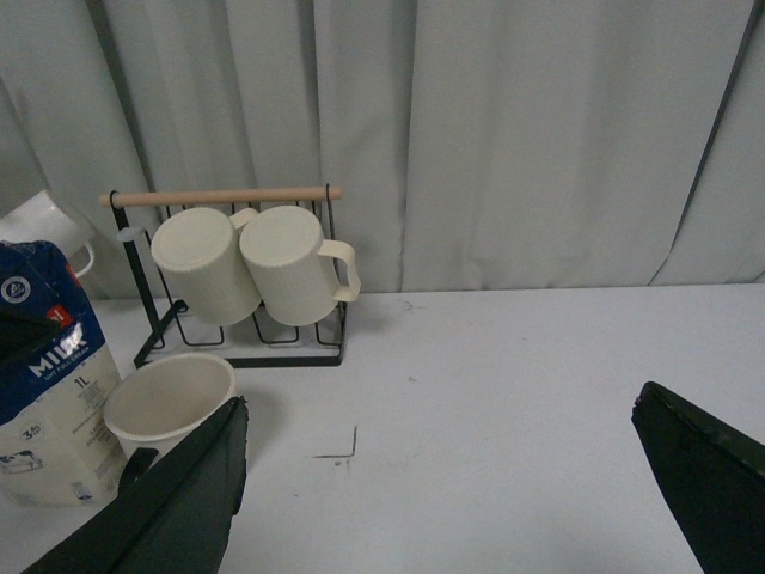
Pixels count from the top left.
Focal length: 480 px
[request] Would moving the gripper 42 centimeters in its pointing direction leave it still before the small white mug near (169, 397)? (yes/no)
[reply] No
[request] Exercise: find the lateral displacement from the fingertips to the rack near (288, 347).
[reply] 11.5 centimeters left
[request] How far would my fingertips travel in a straight line to get to the cup near (288, 254)?
[reply] 33.2 centimeters
[request] Tell me how much farther the gripper must advance to line up with the rack.
[reply] 35.5 centimeters
[request] What side-to-side motion aligns the claw with the small white mug near (169, 397)?
[reply] 19.1 centimeters left
